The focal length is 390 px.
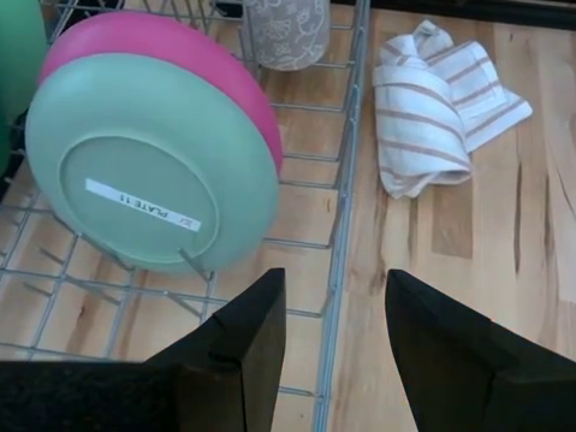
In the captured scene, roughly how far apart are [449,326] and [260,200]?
0.211 metres

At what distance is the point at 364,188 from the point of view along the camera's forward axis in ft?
1.473

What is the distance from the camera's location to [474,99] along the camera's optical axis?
1.562ft

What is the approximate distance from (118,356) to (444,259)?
34.8 cm

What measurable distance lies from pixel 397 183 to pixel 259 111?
21.7 centimetres

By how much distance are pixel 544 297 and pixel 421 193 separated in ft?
0.536

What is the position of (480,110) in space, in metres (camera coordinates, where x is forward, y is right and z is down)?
(0.472, 0.234, -0.129)

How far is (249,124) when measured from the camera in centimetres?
25.5

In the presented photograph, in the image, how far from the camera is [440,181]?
0.431 meters

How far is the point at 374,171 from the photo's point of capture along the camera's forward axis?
1.500 feet

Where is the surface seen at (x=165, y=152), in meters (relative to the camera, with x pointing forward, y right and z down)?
(0.244, -0.077, -0.040)

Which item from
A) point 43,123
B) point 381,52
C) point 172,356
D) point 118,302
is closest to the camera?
point 172,356

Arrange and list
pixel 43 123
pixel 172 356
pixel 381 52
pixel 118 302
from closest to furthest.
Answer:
pixel 172 356
pixel 43 123
pixel 118 302
pixel 381 52

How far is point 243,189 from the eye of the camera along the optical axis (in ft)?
0.864

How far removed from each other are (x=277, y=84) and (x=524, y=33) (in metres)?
0.355

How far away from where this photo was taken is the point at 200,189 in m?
0.261

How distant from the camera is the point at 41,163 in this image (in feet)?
0.884

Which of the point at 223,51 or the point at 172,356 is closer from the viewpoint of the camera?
the point at 172,356

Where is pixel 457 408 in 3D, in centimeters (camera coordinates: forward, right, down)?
(6.7, 2.9, 3.3)

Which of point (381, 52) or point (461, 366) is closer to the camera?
point (461, 366)

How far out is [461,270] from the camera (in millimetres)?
408

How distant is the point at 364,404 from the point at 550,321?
0.204m

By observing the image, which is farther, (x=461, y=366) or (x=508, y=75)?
(x=508, y=75)
